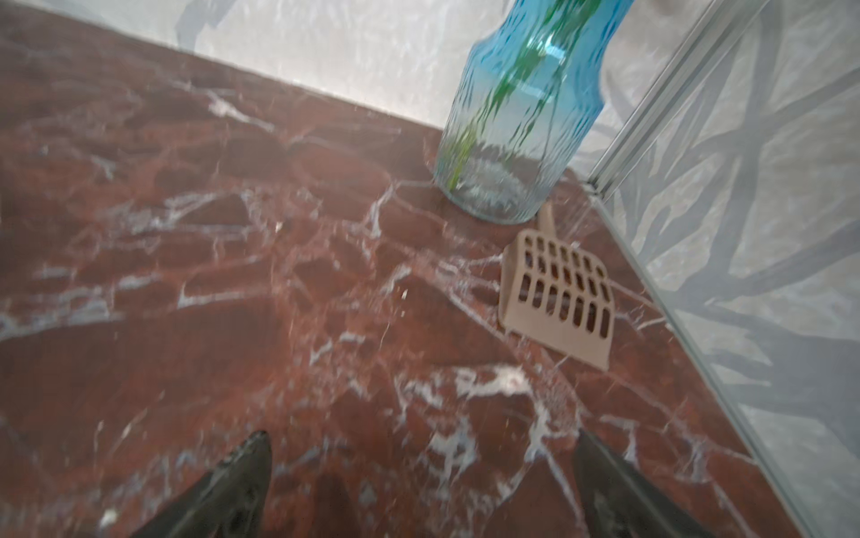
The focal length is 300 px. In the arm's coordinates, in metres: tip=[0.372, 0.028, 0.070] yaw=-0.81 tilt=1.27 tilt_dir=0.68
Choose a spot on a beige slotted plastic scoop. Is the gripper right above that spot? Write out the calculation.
Beige slotted plastic scoop: pixel (558, 299)
Spot straight below the gripper: (388, 492)
Gap right in the picture ≈ 0.117 m
Gap up in the picture ≈ 0.115 m
Picture right, in the arm's axes = (cos(yaw), sin(yaw)) = (cos(-0.81), sin(-0.81)) = (0.689, -0.724)
Picture up, in the arm's axes = (-sin(yaw), cos(yaw)) = (0.724, 0.689)
Move = gap right · picture right + gap up · picture up = 0.117 · (0.689, -0.724) + 0.115 · (0.724, 0.689) = (0.164, -0.005) m
Target = tip + move = (0.372, 0.028) + (0.164, -0.005) = (0.536, 0.023) m
Length of the move = √(0.164² + (-0.005)²) = 0.164 m
Lined up (within 0.02 m)? 0.164 ≥ 0.02, so no
